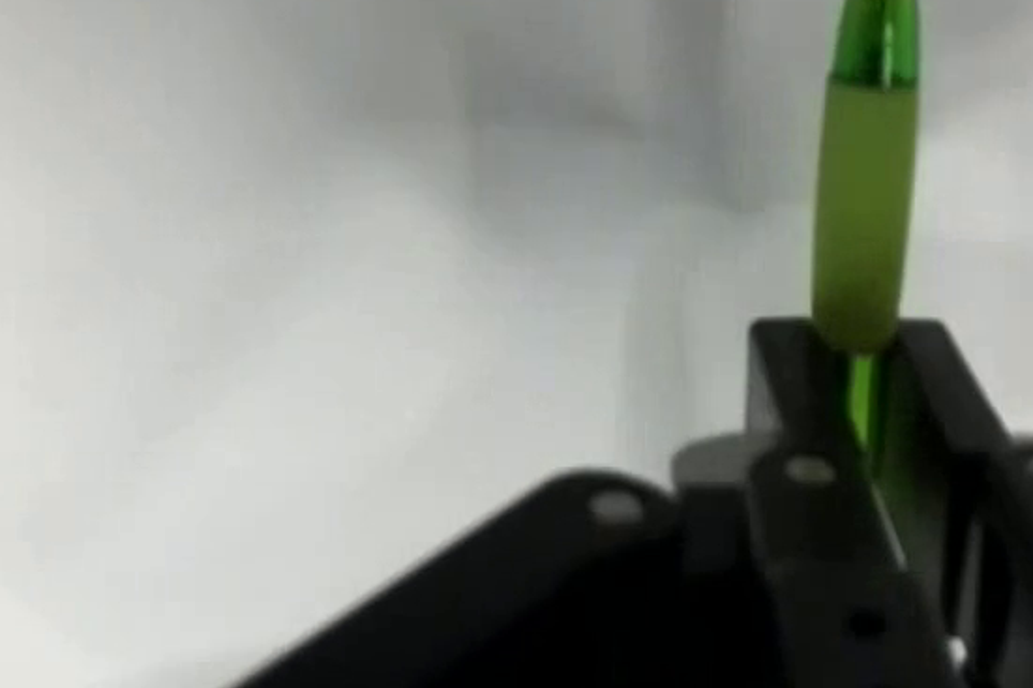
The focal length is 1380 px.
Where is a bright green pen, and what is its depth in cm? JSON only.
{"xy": [872, 81], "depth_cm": 15.5}
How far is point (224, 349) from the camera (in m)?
0.239
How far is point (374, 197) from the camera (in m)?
0.223
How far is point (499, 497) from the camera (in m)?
0.256
